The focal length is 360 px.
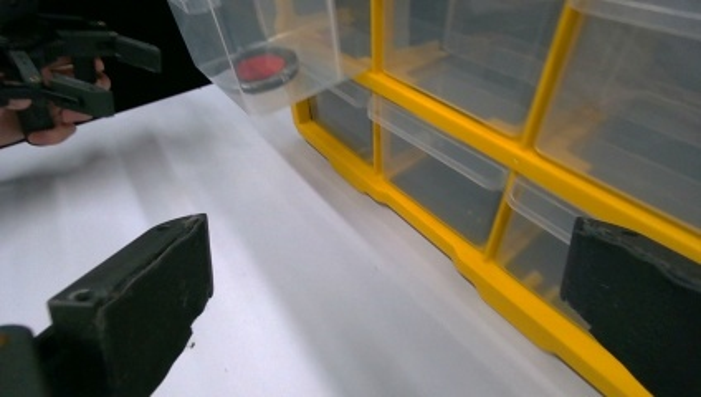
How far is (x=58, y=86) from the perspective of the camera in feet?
0.894

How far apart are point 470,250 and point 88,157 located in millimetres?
429

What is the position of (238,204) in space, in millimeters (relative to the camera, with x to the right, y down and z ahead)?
(-105, 4, 343)

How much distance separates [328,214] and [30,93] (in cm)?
24.6

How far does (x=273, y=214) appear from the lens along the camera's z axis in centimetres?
33.1

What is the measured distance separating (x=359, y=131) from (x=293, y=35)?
4.97 inches

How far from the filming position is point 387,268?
0.919ft

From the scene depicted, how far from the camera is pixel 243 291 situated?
27.3 centimetres

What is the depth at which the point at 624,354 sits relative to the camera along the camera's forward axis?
0.075 meters

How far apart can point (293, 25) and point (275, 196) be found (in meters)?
0.175

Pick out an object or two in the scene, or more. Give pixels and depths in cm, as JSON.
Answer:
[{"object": "red disc", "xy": [267, 66], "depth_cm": 21.1}]

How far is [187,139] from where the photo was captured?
1.405 feet

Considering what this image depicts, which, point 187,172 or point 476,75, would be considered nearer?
point 476,75

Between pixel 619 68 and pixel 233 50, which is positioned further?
pixel 233 50

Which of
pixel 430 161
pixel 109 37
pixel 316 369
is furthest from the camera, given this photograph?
pixel 109 37

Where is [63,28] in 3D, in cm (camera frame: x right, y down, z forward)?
(-26.3, -15.8, 32.9)

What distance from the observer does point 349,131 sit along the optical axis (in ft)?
1.114

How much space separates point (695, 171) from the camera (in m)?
0.133
